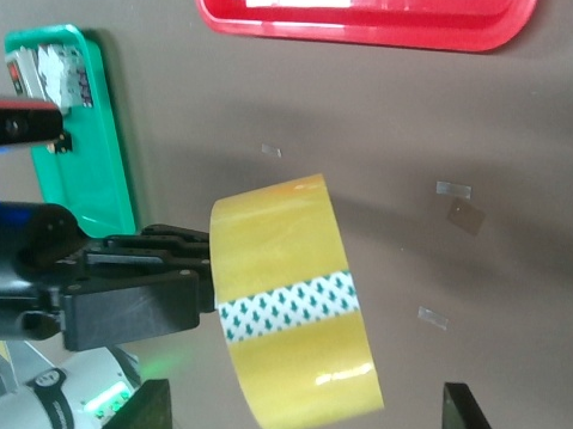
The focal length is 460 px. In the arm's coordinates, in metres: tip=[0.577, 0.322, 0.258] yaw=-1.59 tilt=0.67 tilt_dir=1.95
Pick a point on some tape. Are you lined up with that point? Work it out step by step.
Tape: at (285, 288)
Going straight down, the gripper lands at: (368, 342)
Error right in the picture ≈ -0.033 m
Error up in the picture ≈ 0.020 m
Picture right, in the arm's axes = (cos(yaw), sin(yaw)) = (cos(-1.59), sin(-1.59)) = (-0.019, -1.000)
Picture up, in the arm's axes = (-sin(yaw), cos(yaw)) = (1.000, -0.019)
Move = error right * picture right + error up * picture up = -0.033 * (-0.019, -1.000) + 0.020 * (1.000, -0.019) = (0.021, 0.033) m
New position = tip + move = (0.577, 0.322) + (0.021, 0.033) = (0.598, 0.355) m
Length of the move = sqrt(0.021^2 + 0.033^2) = 0.039 m
Lined up (within 0.02 m)? 0.039 >= 0.02, so no
